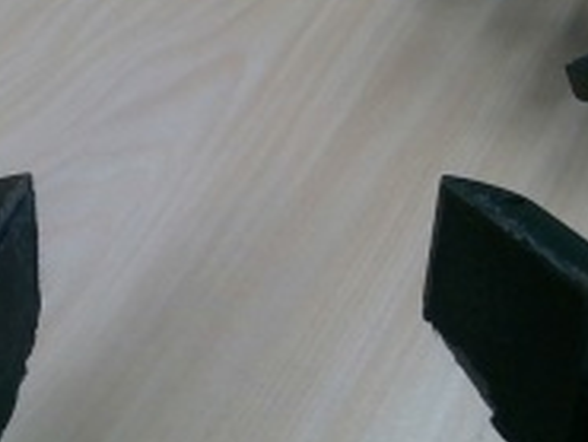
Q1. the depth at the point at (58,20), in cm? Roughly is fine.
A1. Roughly 27 cm.

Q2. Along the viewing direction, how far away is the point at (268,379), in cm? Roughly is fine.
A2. The point at (268,379) sits about 22 cm away.

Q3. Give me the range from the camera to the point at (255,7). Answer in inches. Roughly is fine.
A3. Looks like 12 in.

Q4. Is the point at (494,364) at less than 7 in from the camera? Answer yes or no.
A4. yes

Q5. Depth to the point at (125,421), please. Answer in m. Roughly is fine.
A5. The camera is 0.20 m from the point at (125,421).

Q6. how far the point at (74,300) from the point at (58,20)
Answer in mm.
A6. Roughly 124 mm.

